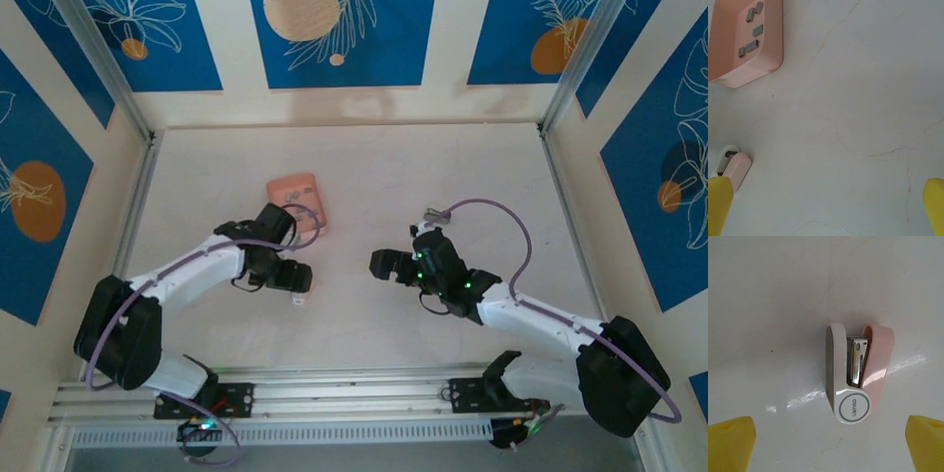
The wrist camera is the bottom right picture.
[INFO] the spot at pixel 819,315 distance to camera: 13.2 centimetres
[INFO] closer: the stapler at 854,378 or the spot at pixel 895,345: the stapler at 854,378
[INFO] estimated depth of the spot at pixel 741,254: 11.5 centimetres
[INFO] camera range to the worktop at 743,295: 12.1 centimetres
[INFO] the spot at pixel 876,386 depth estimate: 13.0 centimetres
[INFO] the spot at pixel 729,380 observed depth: 13.4 centimetres
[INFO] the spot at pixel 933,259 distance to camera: 13.4 centimetres
